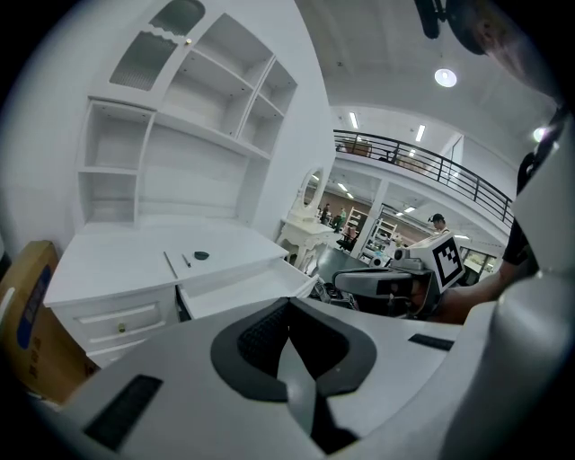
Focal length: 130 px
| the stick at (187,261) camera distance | 411 mm |
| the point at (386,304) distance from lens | 161 mm |
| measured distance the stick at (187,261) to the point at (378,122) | 6313 mm |
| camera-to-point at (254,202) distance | 965 mm |
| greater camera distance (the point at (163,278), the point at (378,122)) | the point at (378,122) |
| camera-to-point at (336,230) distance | 5070 mm |
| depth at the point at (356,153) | 3727 mm |
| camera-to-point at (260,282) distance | 665 mm |
